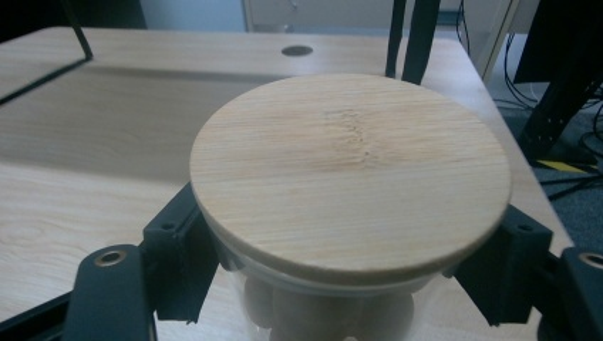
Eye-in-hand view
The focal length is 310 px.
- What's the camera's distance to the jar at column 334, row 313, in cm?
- 6 centimeters
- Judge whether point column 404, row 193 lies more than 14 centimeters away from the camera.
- No
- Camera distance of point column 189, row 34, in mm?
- 572 millimeters
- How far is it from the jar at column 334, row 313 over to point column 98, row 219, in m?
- 0.23 meters
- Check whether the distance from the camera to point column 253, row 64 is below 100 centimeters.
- Yes
